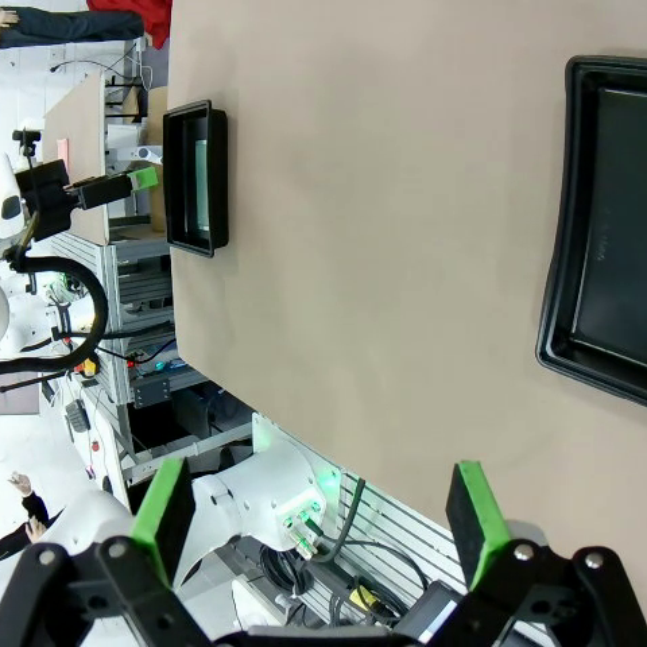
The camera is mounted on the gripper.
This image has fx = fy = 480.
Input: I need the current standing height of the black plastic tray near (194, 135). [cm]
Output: 3.2 centimetres
